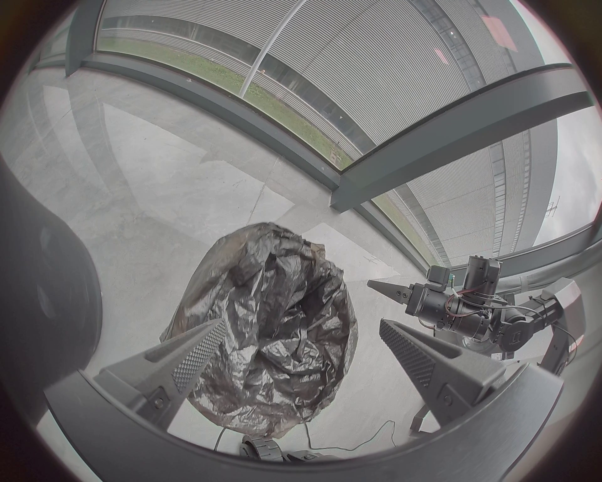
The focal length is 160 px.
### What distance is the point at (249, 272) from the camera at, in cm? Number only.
15.2

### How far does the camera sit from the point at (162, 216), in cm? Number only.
28.3

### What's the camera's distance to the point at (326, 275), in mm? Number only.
220

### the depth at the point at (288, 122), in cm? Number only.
49.3

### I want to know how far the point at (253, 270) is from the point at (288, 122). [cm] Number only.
56.5

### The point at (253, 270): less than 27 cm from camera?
yes

